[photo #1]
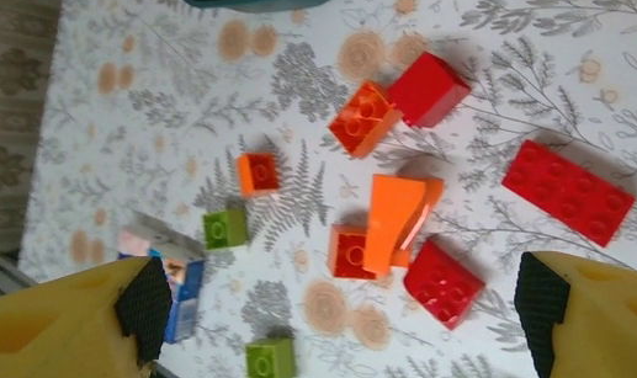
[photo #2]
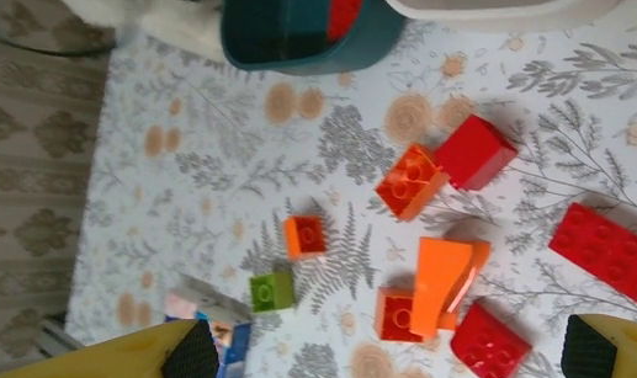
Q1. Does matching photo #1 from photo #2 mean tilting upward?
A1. no

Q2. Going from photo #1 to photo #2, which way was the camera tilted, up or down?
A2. up

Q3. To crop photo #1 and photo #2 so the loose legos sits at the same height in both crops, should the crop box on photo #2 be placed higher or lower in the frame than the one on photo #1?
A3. lower

